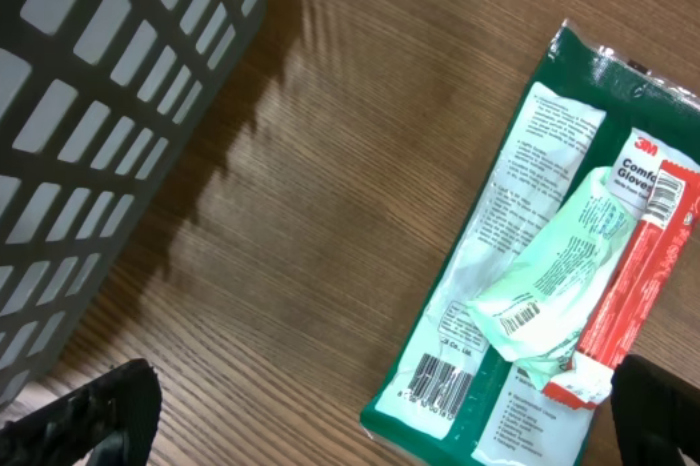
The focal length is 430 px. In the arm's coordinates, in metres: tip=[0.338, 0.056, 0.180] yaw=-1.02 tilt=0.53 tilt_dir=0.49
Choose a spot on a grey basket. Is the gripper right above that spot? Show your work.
Grey basket: at (96, 67)
Spot straight below the gripper: (375, 302)
Offset right in the picture: about -0.112 m
Offset up in the picture: about 0.102 m
Picture right, in the arm's axes = (cos(yaw), sin(yaw)) = (cos(-1.02), sin(-1.02)) = (0.523, -0.852)
Picture up, in the arm's axes = (-sin(yaw), cos(yaw)) = (0.852, 0.523)
Move = offset right * picture right + offset up * picture up = -0.112 * (0.523, -0.852) + 0.102 * (0.852, 0.523) = (0.028, 0.149) m
Target = tip + move = (0.338, 0.056) + (0.028, 0.149) = (0.366, 0.205) m
Length of the move = sqrt(0.028^2 + 0.149^2) = 0.152 m
Lined up (within 0.02 m)? 0.152 >= 0.02, so no
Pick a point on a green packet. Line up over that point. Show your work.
Green packet: at (458, 409)
Spot straight below the gripper: (375, 302)
Offset right in the picture: about 0.052 m
Offset up in the picture: about -0.065 m
Picture right, in the arm's axes = (cos(yaw), sin(yaw)) = (cos(-1.02), sin(-1.02)) = (0.523, -0.852)
Picture up, in the arm's axes = (-sin(yaw), cos(yaw)) = (0.852, 0.523)
Move = offset right * picture right + offset up * picture up = 0.052 * (0.523, -0.852) + (-0.065) * (0.852, 0.523) = (-0.028, -0.078) m
Target = tip + move = (0.338, 0.056) + (-0.028, -0.078) = (0.310, -0.022) m
Length of the move = sqrt((-0.028)^2 + (-0.078)^2) = 0.083 m
Lined up before moving (within 0.02 m)? 0.083 >= 0.02, so no
